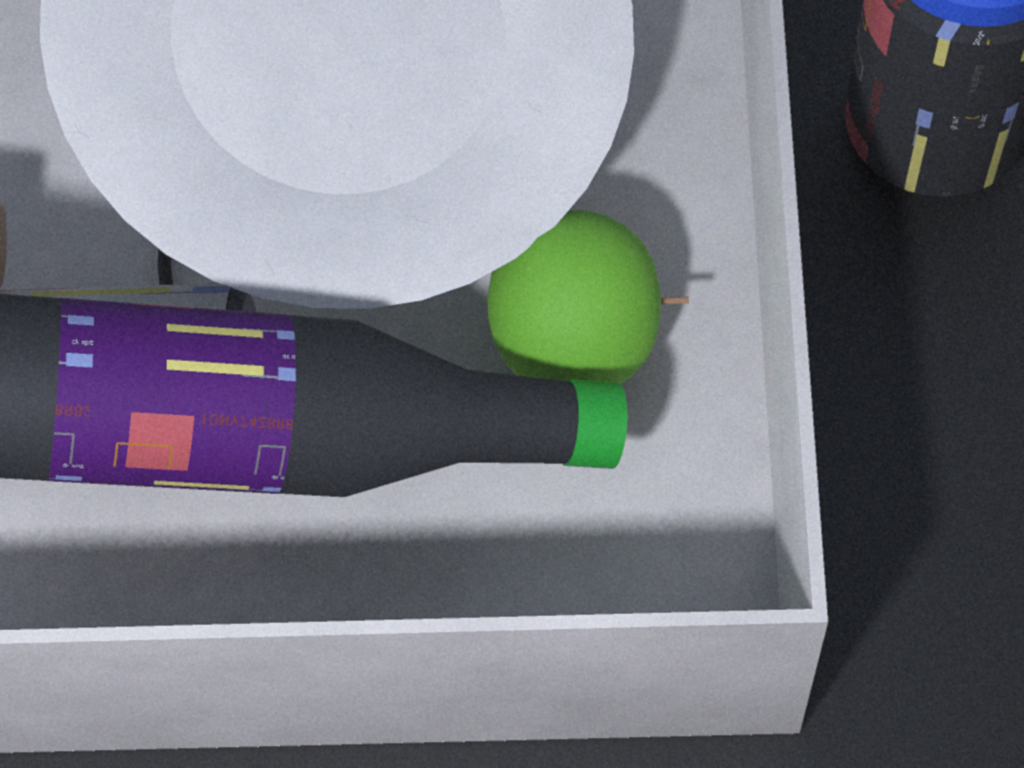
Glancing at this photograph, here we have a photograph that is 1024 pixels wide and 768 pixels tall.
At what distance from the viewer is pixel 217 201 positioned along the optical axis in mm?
806

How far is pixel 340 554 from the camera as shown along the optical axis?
0.832 metres

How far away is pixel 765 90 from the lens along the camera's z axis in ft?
2.664

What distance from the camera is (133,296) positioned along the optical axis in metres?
0.810

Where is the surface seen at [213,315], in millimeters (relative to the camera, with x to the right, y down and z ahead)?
(-98, -22, 751)

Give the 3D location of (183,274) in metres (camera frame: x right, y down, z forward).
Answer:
(-0.126, -0.042, 0.883)

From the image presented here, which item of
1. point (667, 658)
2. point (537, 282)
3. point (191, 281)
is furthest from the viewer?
point (191, 281)

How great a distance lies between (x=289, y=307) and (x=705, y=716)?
0.227m

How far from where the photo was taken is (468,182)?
2.691ft

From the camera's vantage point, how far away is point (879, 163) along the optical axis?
0.878 metres

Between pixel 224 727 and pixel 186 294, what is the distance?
15.2 cm

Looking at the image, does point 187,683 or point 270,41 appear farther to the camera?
point 270,41

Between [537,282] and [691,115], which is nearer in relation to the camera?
[537,282]

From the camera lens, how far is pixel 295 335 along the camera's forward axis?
2.458 ft

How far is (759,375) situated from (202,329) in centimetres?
22.3

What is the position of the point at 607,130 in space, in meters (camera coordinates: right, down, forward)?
(0.034, -0.091, 0.823)

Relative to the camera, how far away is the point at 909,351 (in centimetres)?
86.1

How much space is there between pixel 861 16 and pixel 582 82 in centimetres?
10.5

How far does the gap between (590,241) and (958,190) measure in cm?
16.1

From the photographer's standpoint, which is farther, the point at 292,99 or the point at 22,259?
the point at 22,259

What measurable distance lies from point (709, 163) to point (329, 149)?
159 mm

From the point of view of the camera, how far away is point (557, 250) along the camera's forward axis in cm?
80.4

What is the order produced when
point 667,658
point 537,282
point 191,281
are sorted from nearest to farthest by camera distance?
point 667,658 < point 537,282 < point 191,281
